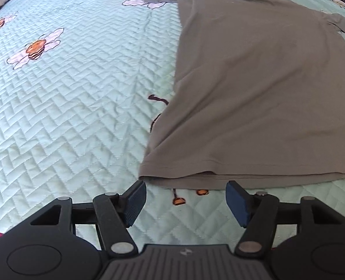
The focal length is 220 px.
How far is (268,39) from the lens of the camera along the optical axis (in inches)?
13.57

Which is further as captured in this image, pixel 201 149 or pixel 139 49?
pixel 139 49

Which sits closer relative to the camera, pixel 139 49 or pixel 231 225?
pixel 231 225

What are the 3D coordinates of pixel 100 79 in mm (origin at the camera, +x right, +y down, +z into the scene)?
(-105, -86, 292)

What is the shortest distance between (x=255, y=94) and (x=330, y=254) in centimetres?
24.3

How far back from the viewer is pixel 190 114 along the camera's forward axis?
0.786ft

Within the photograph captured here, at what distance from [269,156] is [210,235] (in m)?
0.101

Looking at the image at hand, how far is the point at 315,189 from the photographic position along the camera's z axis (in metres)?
0.189

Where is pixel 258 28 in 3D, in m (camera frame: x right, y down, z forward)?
(0.170, -0.223, 0.369)

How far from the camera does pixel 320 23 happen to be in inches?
16.87

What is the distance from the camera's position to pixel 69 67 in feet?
1.027

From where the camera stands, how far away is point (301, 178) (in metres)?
0.195

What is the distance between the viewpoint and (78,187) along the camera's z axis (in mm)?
196

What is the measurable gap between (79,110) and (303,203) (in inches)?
10.17

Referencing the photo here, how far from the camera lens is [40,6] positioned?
0.525m

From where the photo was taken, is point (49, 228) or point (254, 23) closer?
point (49, 228)

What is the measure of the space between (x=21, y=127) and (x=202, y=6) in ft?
1.417
